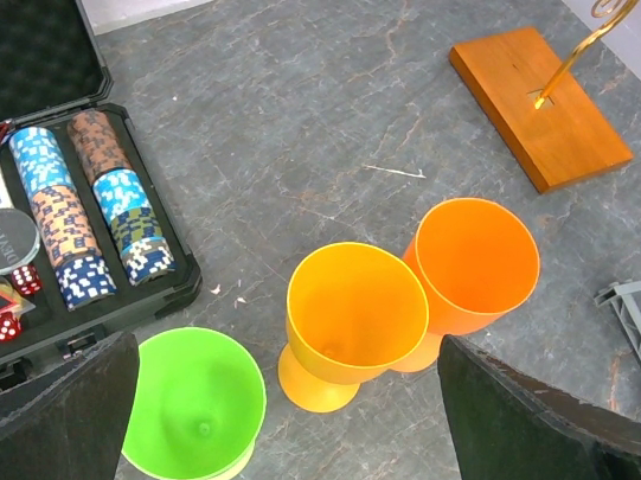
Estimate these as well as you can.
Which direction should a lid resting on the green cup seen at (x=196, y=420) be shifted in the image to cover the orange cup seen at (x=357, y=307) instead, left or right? right
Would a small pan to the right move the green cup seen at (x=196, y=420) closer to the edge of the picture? yes
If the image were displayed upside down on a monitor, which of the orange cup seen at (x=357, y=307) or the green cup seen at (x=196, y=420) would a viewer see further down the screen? the orange cup
